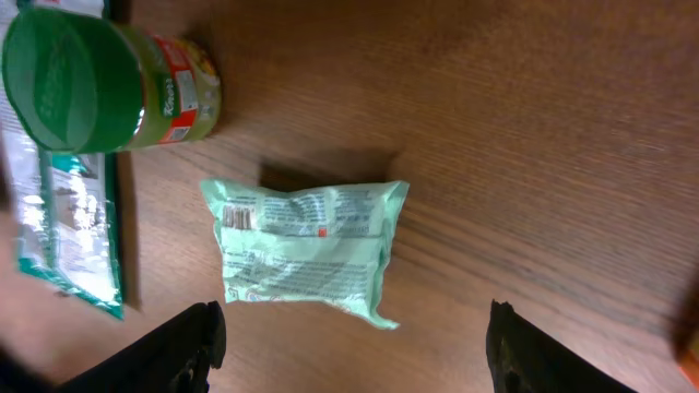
- the green-lidded jar lateral side vs the fingertips: left
- the thin green packet at 304,239 lateral side vs the fingertips: left
- jaw tips to the green-lidded jar forward along the gripper's axis: 9cm
